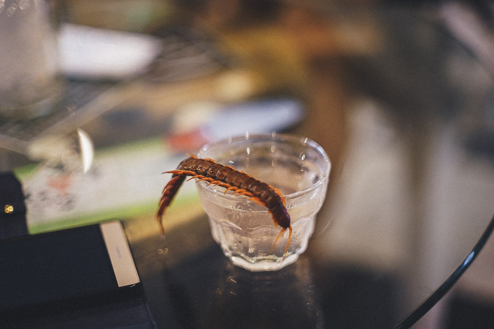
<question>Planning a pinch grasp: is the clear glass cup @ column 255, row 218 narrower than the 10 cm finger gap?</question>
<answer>Yes.</answer>
